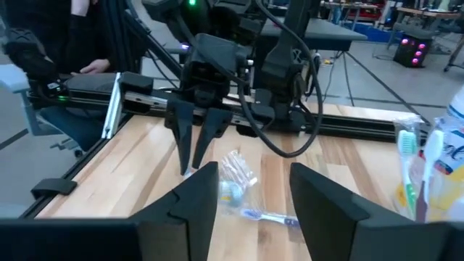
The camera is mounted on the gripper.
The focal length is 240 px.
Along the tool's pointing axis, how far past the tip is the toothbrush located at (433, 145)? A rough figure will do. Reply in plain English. Along where the gripper points, the separation between its tips and the toothbrush located at (433, 145) is 12 centimetres.
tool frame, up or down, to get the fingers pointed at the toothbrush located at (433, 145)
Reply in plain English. To aim directly at the toothbrush located at (433, 145), the end effector must shift, in its own frame, down.
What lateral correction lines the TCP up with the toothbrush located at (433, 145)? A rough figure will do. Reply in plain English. The sideways correction needed to align the end effector with the toothbrush located at (433, 145) is 20 centimetres to the right.
